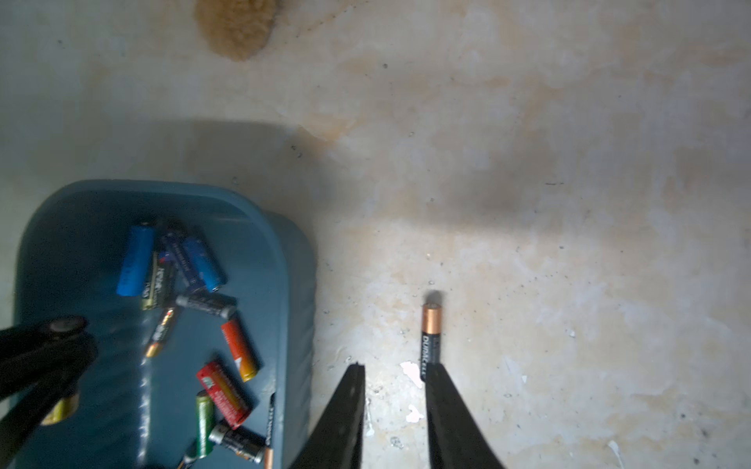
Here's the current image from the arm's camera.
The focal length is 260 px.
Seen from the wrist camera, the black-and-copper battery at (165, 324) is offset from the fingertips by 17.2 cm left.
Depth-wise, along the approach, the red battery at (228, 399) lies in front of the fingers by 5.8 cm.
Comparing the Duracell battery at (431, 310) with the orange battery at (230, 328), the fingertips are nearer to the Duracell battery.
The approach depth from the fingertips to the black-and-copper battery at (165, 324) is about 8.7 cm.
Relative to the gripper, the red battery at (228, 399) is on the left.
